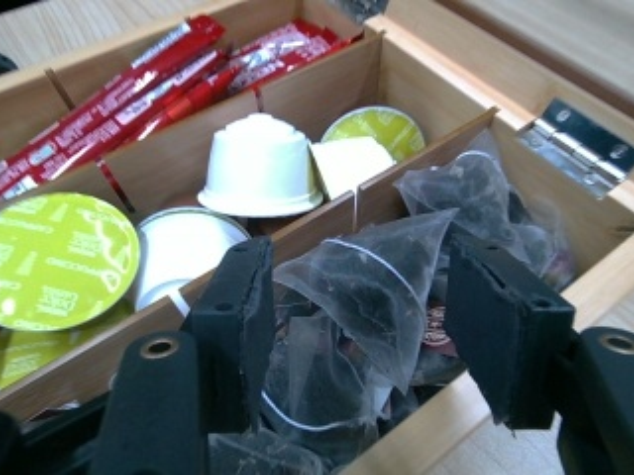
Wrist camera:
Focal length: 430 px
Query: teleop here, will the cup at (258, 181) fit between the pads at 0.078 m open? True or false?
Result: True
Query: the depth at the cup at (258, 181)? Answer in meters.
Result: 0.165
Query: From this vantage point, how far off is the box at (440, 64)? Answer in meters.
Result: 0.189
